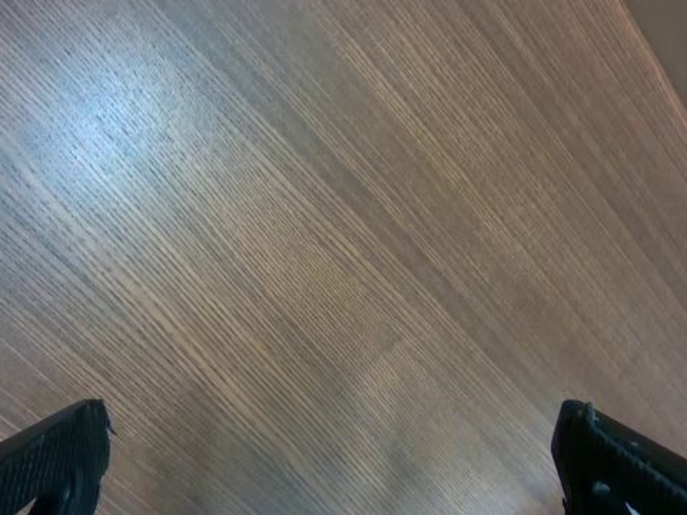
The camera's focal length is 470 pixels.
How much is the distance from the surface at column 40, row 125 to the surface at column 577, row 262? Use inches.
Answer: ~13.1 in
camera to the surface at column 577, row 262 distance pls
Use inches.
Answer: ~12.7 in
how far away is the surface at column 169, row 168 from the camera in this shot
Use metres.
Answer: ~0.244 m
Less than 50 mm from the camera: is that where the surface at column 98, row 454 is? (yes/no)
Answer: no
